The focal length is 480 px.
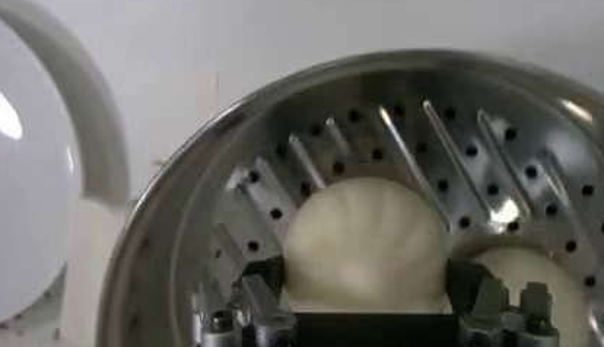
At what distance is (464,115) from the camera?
0.829 ft

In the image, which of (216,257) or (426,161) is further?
(216,257)

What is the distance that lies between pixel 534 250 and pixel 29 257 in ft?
1.448

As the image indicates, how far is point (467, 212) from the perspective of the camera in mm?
266

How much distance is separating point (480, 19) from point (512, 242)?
0.201 m

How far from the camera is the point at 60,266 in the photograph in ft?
1.522

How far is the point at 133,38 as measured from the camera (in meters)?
0.416

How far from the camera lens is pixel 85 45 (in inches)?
16.66

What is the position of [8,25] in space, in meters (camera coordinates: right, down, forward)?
(-0.245, -0.124, 0.414)

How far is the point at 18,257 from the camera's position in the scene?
475mm

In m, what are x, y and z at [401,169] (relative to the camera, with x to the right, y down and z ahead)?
(0.057, -0.002, 0.265)

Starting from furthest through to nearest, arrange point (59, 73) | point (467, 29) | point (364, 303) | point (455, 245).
point (59, 73) → point (467, 29) → point (455, 245) → point (364, 303)

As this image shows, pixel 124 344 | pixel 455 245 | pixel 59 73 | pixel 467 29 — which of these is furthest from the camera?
pixel 59 73

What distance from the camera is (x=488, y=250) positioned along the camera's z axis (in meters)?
0.266

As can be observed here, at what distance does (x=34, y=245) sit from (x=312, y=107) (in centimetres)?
34.4

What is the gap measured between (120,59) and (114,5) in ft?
0.147

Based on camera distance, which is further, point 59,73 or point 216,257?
point 59,73

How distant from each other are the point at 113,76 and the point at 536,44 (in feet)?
1.183

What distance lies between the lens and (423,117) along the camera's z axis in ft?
0.841

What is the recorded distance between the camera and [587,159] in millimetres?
245

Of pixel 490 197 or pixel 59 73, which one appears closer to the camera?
pixel 490 197

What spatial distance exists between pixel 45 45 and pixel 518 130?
0.392m

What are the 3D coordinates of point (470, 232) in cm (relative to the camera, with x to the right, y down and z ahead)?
(9.7, 3.4, 26.8)
